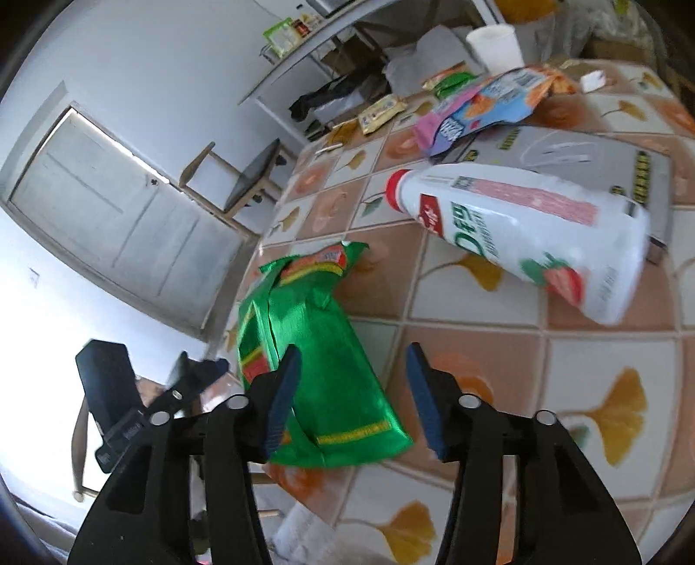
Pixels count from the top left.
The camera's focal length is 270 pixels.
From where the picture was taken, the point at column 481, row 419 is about 7 cm away.
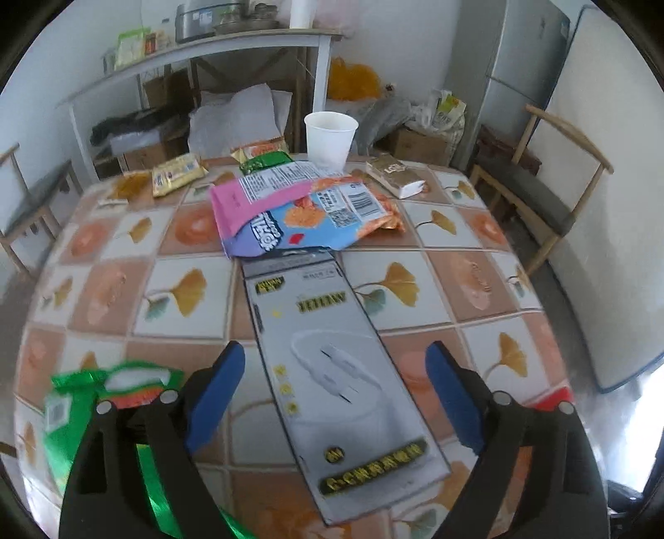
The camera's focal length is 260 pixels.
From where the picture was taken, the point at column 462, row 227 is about 31 cm away.
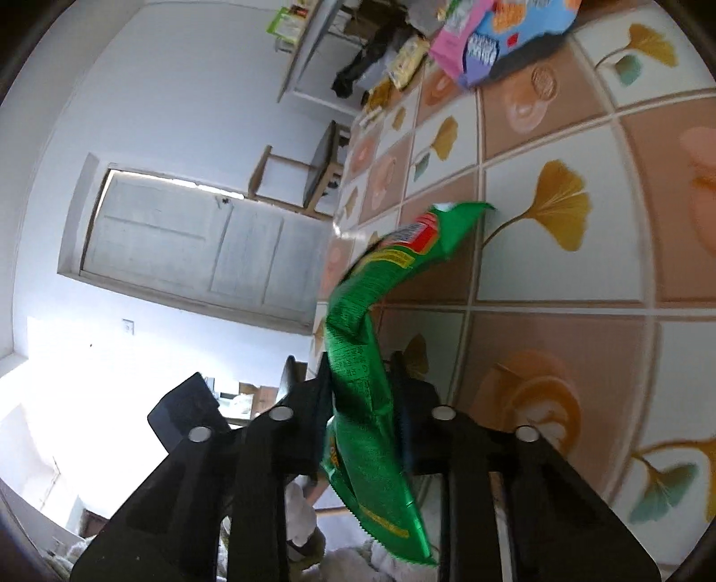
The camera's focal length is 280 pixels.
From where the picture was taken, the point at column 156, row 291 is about 156 cm away.
